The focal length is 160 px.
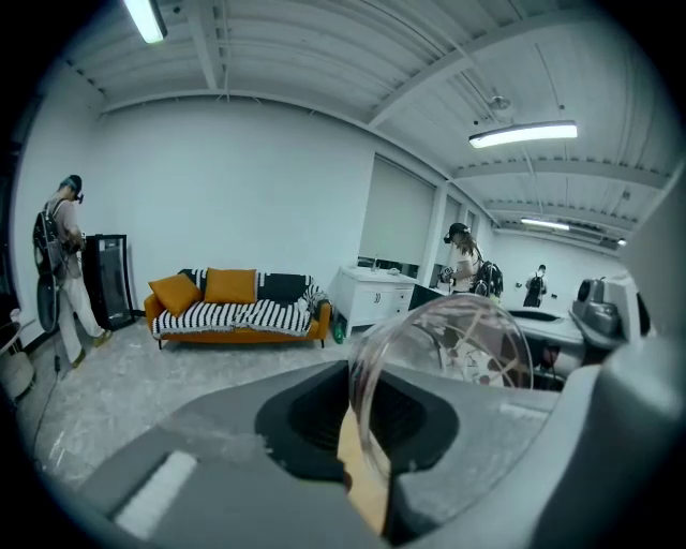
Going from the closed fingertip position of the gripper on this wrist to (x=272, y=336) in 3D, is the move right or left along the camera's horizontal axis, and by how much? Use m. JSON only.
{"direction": "left", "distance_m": 0.653}

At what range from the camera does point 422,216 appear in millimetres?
2626

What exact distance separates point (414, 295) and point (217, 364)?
2.524 metres

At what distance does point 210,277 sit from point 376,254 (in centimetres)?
215.8

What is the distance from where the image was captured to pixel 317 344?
1.657 meters

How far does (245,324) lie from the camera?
118.1cm

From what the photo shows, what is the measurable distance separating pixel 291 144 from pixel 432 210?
254.9cm

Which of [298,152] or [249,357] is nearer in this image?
[249,357]

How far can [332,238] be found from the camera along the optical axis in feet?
6.445

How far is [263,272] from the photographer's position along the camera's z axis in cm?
172.7

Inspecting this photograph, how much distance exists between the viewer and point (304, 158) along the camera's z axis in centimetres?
156.4

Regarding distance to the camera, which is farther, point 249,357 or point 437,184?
point 437,184

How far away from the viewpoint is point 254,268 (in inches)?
66.04

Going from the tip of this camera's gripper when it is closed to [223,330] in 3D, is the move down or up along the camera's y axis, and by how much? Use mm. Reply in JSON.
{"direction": "down", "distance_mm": 369}

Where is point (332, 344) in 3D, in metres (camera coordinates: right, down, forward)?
(-0.159, 0.726, 1.707)

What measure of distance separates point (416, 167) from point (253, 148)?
231.9 centimetres

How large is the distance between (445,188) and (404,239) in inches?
52.99

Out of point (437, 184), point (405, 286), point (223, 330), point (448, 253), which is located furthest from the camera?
point (448, 253)

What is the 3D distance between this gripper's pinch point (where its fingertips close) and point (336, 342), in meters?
1.773

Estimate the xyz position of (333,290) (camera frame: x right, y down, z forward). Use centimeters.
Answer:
(-17.8, 14.9, 214.8)

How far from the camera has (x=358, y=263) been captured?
235.7 centimetres

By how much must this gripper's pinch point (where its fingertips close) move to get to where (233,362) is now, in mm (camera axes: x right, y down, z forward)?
(-987, 669, 1021)

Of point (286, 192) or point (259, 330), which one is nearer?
point (259, 330)

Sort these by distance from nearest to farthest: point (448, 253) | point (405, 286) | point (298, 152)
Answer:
point (298, 152) < point (405, 286) < point (448, 253)

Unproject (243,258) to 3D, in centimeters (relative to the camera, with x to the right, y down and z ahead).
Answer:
(-114.0, -22.1, 160.4)

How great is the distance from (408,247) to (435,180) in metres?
1.321

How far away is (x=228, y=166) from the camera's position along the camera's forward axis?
4.163 feet
